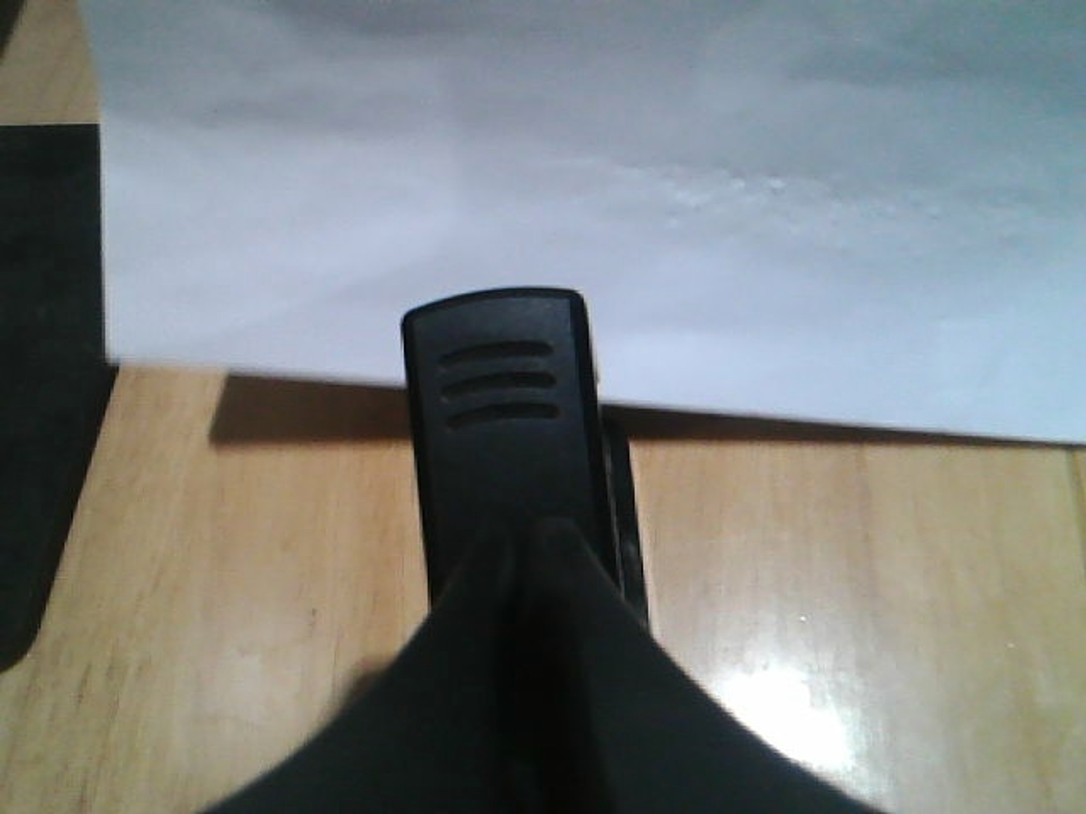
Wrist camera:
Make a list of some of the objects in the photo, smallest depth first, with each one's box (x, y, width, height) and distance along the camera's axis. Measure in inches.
1. black plastic stapler: [402, 288, 246, 336], 5.5 in
2. white paper sheet: [85, 0, 1001, 441], 8.8 in

